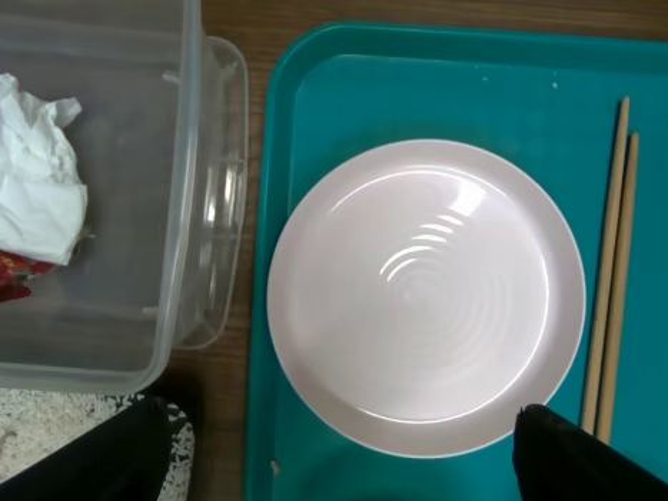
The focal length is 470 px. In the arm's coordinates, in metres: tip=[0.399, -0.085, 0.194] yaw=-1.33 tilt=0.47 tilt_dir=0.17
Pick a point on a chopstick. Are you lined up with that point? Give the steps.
Chopstick: at (615, 191)
Going straight down, the gripper lands at: (332, 316)
Error right in the picture ≈ 0.177 m
Error up in the picture ≈ 0.080 m
Picture right, in the arm's axes = (cos(yaw), sin(yaw)) = (cos(-1.33), sin(-1.33)) = (0.238, -0.971)
Picture up, in the arm's axes = (-sin(yaw), cos(yaw)) = (0.971, 0.238)
Move = error right × picture right + error up × picture up = 0.177 × (0.238, -0.971) + 0.080 × (0.971, 0.238) = (0.120, -0.153) m
Goal = tip + move = (0.399, -0.085) + (0.120, -0.153) = (0.519, -0.238) m
Length of the move = √(0.120² + (-0.153)²) = 0.194 m
Lined up (within 0.02 m)? 0.194 ≥ 0.02, so no
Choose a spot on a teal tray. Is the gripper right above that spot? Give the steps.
Teal tray: at (517, 93)
Going straight down, the gripper lands at: (332, 316)
Error right in the picture ≈ 0.115 m
Error up in the picture ≈ 0.142 m
Picture right, in the arm's axes = (cos(yaw), sin(yaw)) = (cos(-1.33), sin(-1.33)) = (0.238, -0.971)
Picture up, in the arm's axes = (-sin(yaw), cos(yaw)) = (0.971, 0.238)
Move = error right × picture right + error up × picture up = 0.115 × (0.238, -0.971) + 0.142 × (0.971, 0.238) = (0.165, -0.078) m
Goal = tip + move = (0.399, -0.085) + (0.165, -0.078) = (0.564, -0.163) m
Length of the move = √(0.165² + (-0.078)²) = 0.183 m
Lined up (within 0.02 m)? 0.183 ≥ 0.02, so no
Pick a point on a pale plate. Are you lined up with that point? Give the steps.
Pale plate: at (426, 279)
Going straight down, the gripper lands at: (332, 316)
Error right in the picture ≈ 0.058 m
Error up in the picture ≈ 0.024 m
Picture right, in the arm's axes = (cos(yaw), sin(yaw)) = (cos(-1.33), sin(-1.33)) = (0.238, -0.971)
Picture up, in the arm's axes = (-sin(yaw), cos(yaw)) = (0.971, 0.238)
Move = error right × picture right + error up × picture up = 0.058 × (0.238, -0.971) + 0.024 × (0.971, 0.238) = (0.037, -0.051) m
Goal = tip + move = (0.399, -0.085) + (0.037, -0.051) = (0.436, -0.136) m
Length of the move = √(0.037² + (-0.051)²) = 0.063 m
Lined up (within 0.02 m)? 0.063 ≥ 0.02, so no
